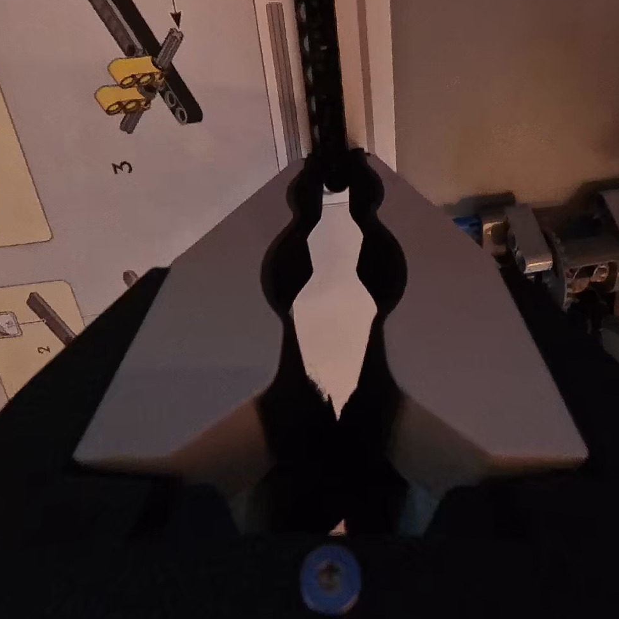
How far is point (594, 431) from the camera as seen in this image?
7.0 centimetres

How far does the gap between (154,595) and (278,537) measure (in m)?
0.013

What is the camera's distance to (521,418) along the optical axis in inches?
2.82

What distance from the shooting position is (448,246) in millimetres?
99

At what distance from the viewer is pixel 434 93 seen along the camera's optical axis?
5.46 inches

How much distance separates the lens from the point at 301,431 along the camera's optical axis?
0.614 ft

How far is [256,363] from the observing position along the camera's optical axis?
8.0 centimetres

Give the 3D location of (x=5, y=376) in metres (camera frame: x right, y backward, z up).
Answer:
(-0.102, -0.186, -0.020)

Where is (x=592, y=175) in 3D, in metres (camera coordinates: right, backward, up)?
(0.091, -0.153, 0.044)

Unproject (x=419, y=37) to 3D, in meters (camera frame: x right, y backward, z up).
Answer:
(0.031, -0.130, 0.076)

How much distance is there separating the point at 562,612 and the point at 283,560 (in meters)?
0.027

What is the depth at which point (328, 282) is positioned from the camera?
0.170 meters

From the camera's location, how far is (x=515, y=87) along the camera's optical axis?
0.138m

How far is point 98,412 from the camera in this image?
0.075 metres
